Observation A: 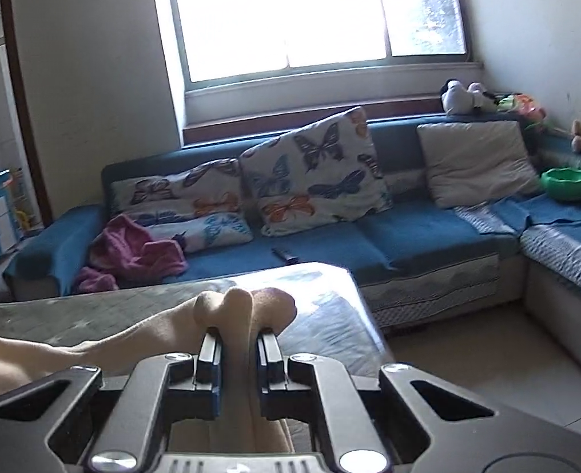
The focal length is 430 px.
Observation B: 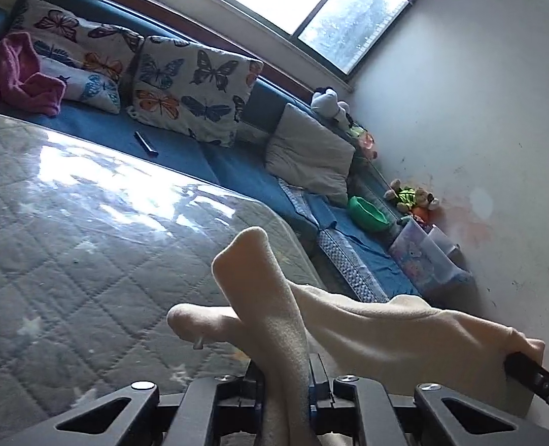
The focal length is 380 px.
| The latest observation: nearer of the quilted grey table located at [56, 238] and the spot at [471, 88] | the quilted grey table located at [56, 238] |
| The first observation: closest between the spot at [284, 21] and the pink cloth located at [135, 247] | the pink cloth located at [135, 247] |
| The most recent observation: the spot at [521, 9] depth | 191 cm |
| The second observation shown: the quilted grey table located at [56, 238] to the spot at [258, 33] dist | 256 cm |
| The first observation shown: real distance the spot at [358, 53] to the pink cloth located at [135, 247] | 198 cm |
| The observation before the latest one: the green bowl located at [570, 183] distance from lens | 153 cm |
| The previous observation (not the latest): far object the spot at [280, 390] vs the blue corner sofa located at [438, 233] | the blue corner sofa located at [438, 233] |
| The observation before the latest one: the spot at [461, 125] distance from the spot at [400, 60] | 100 cm |
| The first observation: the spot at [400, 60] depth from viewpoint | 268 cm |
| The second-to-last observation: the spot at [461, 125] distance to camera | 193 cm |
